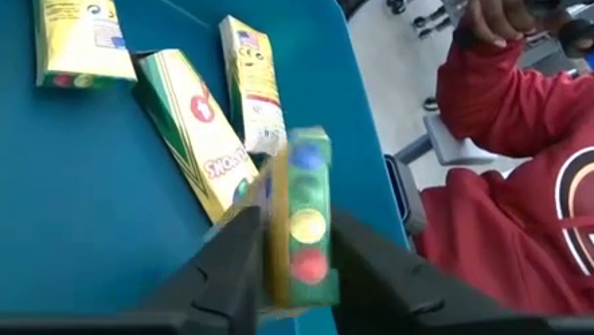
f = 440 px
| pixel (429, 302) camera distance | 6.4 centimeters. |
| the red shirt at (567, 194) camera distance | 66.0 centimeters. |
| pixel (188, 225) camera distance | 20.1 centimeters. |
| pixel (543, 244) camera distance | 65.4 centimeters. |
